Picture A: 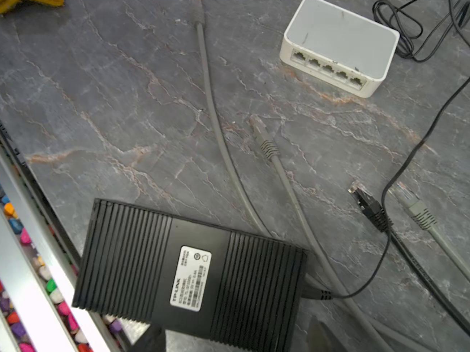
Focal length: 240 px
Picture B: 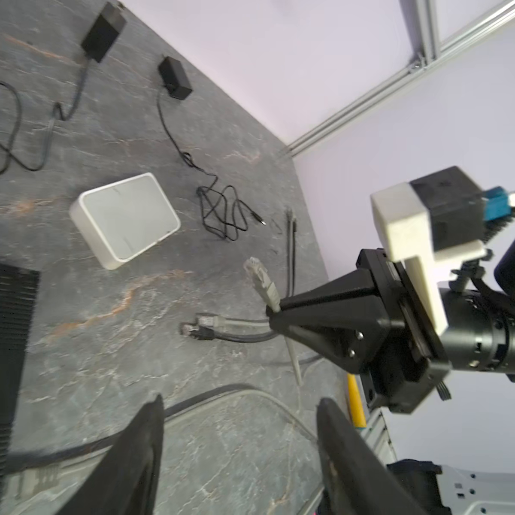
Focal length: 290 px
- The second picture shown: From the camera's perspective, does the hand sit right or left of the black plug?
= right
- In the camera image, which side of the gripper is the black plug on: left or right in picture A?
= right
